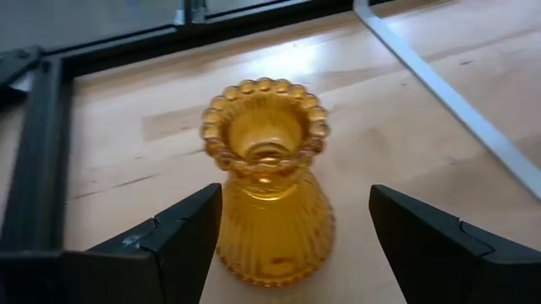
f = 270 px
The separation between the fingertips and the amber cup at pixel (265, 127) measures 1.3in.
